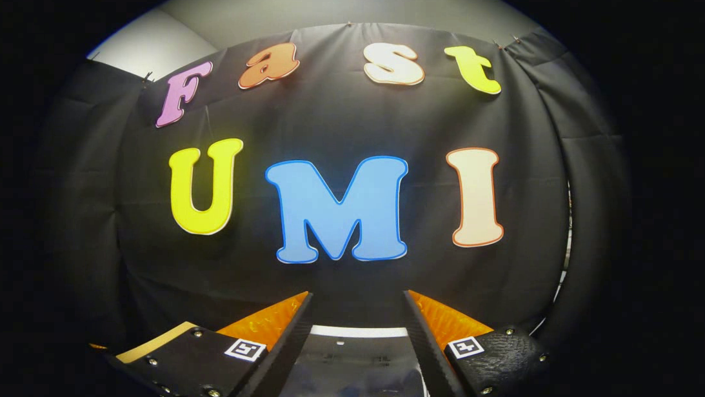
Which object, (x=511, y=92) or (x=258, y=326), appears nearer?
(x=258, y=326)

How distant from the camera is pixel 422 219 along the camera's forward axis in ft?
1.59

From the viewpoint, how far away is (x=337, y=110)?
1.650 feet

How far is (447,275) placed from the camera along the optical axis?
1.565ft

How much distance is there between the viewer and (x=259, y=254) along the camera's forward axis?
481mm

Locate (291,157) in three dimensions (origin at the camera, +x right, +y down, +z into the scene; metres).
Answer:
(-0.153, -0.116, 0.490)

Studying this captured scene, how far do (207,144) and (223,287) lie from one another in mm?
478

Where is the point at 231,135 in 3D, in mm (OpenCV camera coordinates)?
(-339, -205, 481)

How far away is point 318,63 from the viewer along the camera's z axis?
20.34 inches

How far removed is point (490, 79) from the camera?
505 millimetres

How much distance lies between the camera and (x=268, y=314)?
10.2 centimetres

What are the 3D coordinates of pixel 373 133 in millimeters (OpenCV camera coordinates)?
(51, -186, 497)

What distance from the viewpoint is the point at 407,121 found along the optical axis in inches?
19.66

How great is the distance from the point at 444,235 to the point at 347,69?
0.61 metres

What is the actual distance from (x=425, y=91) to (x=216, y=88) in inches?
26.90

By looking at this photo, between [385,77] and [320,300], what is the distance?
2.437 ft

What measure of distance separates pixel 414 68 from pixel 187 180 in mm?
787

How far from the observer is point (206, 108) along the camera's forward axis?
47.7cm

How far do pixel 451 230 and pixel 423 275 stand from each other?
15.3cm

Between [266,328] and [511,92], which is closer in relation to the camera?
[266,328]
